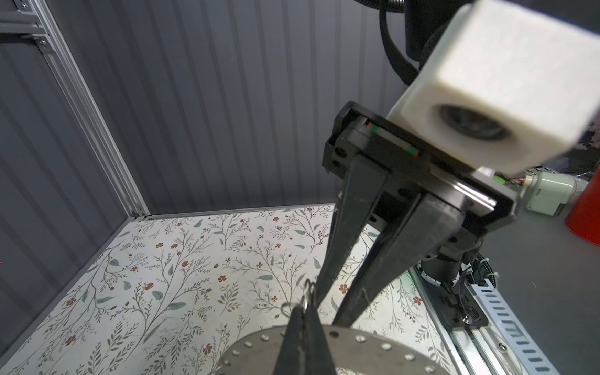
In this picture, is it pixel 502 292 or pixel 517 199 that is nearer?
pixel 517 199

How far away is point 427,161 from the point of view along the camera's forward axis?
0.390ft

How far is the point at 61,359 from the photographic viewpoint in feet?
1.250

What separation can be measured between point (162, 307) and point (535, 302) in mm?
672

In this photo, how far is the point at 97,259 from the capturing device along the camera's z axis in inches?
21.91

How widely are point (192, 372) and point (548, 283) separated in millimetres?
630

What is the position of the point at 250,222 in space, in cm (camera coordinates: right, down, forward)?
(-13.2, 8.8, 62.2)

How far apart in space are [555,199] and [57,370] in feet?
3.332

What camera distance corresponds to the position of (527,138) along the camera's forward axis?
2.27 inches

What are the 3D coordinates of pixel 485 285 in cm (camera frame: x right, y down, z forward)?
(34.5, 17.0, 42.7)

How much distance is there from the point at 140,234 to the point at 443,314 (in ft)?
2.306

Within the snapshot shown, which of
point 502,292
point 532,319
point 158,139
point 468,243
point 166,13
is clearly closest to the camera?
point 468,243

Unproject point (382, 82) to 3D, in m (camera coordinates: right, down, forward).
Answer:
(0.201, -0.240, 0.563)

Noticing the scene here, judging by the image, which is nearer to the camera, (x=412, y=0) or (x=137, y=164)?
(x=412, y=0)

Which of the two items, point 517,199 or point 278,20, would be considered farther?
point 278,20

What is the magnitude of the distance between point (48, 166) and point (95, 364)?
0.394m

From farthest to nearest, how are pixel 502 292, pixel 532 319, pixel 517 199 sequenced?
pixel 502 292 → pixel 532 319 → pixel 517 199

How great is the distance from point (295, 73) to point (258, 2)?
151 millimetres

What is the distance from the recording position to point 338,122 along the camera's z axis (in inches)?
5.44

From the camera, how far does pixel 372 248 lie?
155 millimetres

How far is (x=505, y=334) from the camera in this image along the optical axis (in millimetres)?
360

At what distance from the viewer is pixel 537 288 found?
1.358 ft

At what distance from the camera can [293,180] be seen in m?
0.698
